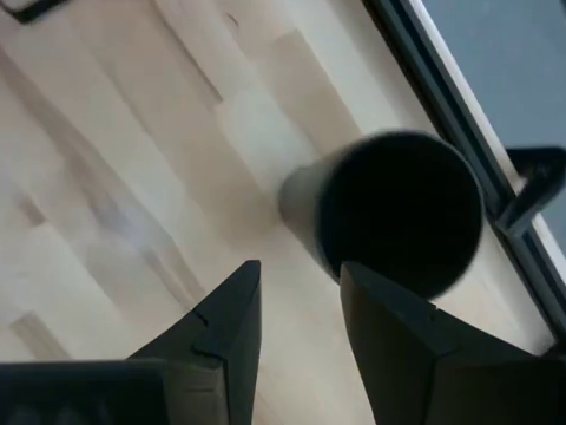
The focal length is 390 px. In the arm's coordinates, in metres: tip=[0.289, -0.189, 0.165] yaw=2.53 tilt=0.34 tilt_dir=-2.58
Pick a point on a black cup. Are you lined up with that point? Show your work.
Black cup: pixel (382, 206)
Going straight down, the gripper lands at: (255, 226)
Error right in the image ≈ 0.081 m
Error up in the image ≈ 0.015 m
Image right, in the arm's axes = (cos(yaw), sin(yaw)) = (cos(2.53), sin(2.53)) = (-0.819, 0.574)
Image up, in the arm's axes = (-sin(yaw), cos(yaw)) = (-0.574, -0.819)
Move = error right · image right + error up · image up = 0.081 · (-0.819, 0.574) + 0.015 · (-0.574, -0.819) = (-0.075, 0.034) m
Goal = tip + move = (0.289, -0.189) + (-0.075, 0.034) = (0.214, -0.155) m
Distance to move = √((-0.075)² + 0.034²) = 0.082 m
Lined up (within 0.02 m)? 0.082 ≥ 0.02, so no
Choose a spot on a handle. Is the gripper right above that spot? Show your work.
Handle: pixel (544, 164)
Going straight down, the gripper lands at: (255, 226)
Error right in the image ≈ 0.221 m
Error up in the image ≈ 0.047 m
Image right, in the arm's axes = (cos(yaw), sin(yaw)) = (cos(2.53), sin(2.53)) = (-0.819, 0.574)
Image up, in the arm's axes = (-sin(yaw), cos(yaw)) = (-0.574, -0.819)
Move = error right · image right + error up · image up = 0.221 · (-0.819, 0.574) + 0.047 · (-0.574, -0.819) = (-0.208, 0.088) m
Goal = tip + move = (0.289, -0.189) + (-0.208, 0.088) = (0.081, -0.101) m
Distance to move = √((-0.208)² + 0.088²) = 0.226 m
Lined up (within 0.02 m)? 0.226 ≥ 0.02, so no
